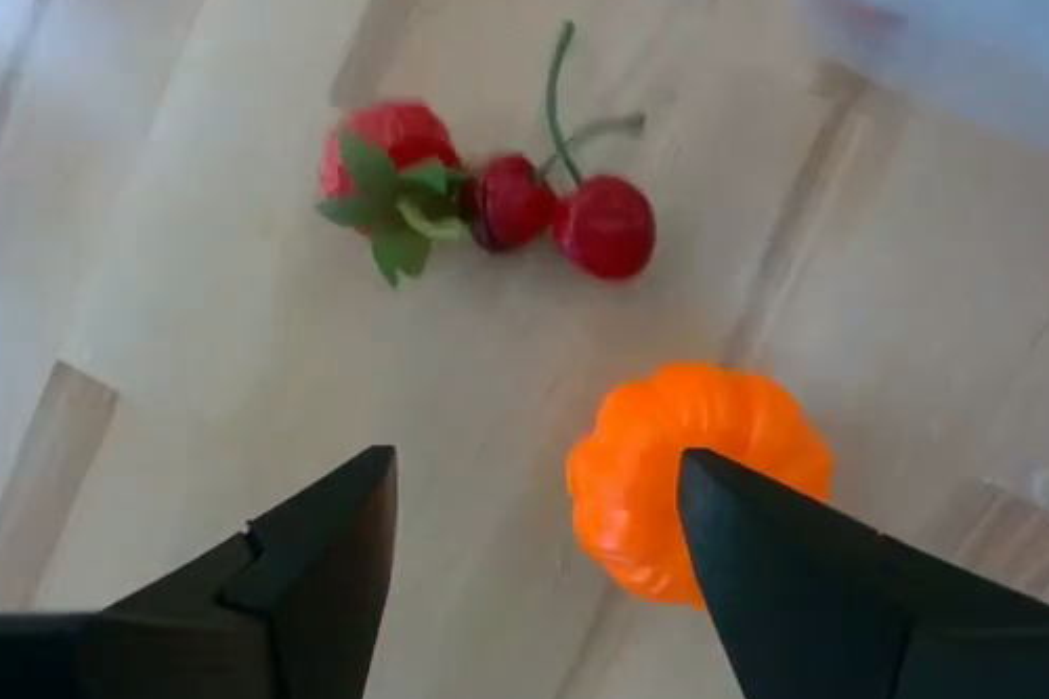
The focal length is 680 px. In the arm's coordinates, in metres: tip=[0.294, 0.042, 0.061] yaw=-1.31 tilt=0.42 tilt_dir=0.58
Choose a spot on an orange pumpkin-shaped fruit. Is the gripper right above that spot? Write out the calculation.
Orange pumpkin-shaped fruit: pixel (703, 406)
Going straight down, the gripper lands at: (553, 446)
Gap right in the picture: about 0.031 m
Gap up in the picture: about 0.010 m
Picture right, in the arm's axes = (cos(yaw), sin(yaw)) = (cos(-1.31), sin(-1.31)) = (0.258, -0.966)
Picture up, in the arm's axes = (-sin(yaw), cos(yaw)) = (0.966, 0.258)
Move = gap right * picture right + gap up * picture up = 0.031 * (0.258, -0.966) + 0.010 * (0.966, 0.258) = (0.018, -0.027) m
New position = tip + move = (0.294, 0.042) + (0.018, -0.027) = (0.312, 0.015) m
Length of the move = sqrt(0.018^2 + (-0.027)^2) = 0.032 m
Lined up (within 0.02 m)? 0.032 >= 0.02, so no
